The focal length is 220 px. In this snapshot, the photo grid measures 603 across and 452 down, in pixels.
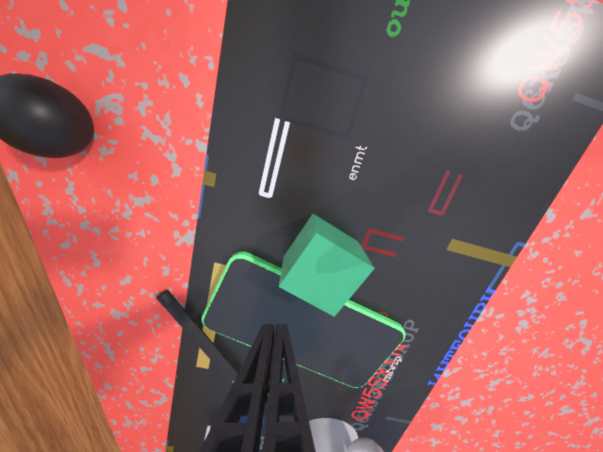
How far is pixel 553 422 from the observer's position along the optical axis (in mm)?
223

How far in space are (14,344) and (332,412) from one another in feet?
1.854

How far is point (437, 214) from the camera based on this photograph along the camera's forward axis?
0.509 ft

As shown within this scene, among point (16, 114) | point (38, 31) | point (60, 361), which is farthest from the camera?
point (60, 361)

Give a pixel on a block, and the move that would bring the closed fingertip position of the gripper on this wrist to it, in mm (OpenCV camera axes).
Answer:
(324,266), offset (24, -25, 25)

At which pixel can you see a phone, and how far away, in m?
(311,329), 0.176 m

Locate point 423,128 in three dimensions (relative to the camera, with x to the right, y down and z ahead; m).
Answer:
(0.075, -0.060, 0.138)

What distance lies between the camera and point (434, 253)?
0.165 meters

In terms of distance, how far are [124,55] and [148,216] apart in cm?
9.4

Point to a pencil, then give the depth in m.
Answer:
[197,334], 0.178 m

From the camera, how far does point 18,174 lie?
14.7cm

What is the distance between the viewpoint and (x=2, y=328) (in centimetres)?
38.0

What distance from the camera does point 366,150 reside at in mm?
142

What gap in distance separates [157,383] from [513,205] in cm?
32.4

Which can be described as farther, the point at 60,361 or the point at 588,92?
the point at 60,361

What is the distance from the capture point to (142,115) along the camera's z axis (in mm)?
136

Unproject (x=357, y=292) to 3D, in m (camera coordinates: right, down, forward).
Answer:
(0.044, 0.052, 0.175)

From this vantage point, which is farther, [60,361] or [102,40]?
[60,361]

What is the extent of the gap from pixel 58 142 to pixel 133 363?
186mm

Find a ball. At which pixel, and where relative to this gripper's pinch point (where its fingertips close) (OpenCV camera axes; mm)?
[42, 117], offset (-110, -98, 6)

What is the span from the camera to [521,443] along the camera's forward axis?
234 millimetres
